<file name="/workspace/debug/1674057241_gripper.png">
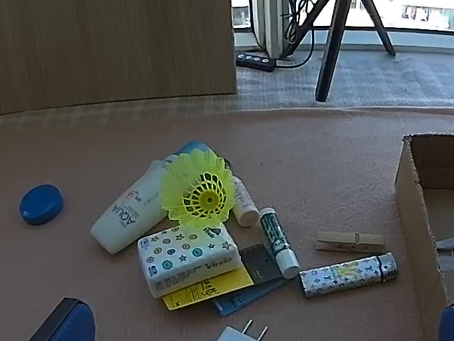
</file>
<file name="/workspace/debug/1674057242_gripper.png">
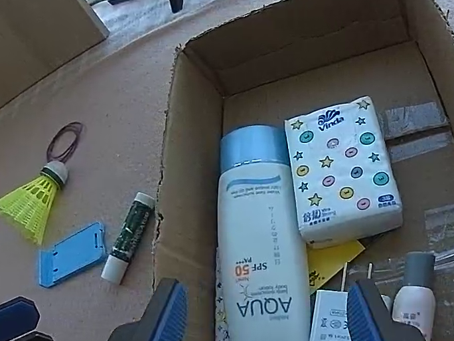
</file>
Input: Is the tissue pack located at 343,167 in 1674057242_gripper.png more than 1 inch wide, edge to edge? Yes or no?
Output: yes
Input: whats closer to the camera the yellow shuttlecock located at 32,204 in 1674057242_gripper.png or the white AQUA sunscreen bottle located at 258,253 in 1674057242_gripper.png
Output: the white AQUA sunscreen bottle
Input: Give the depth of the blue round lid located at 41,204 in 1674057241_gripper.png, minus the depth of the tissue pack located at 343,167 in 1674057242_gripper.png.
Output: 6.2 inches
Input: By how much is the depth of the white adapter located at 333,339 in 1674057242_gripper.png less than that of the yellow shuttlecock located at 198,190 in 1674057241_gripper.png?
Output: 5.8 inches
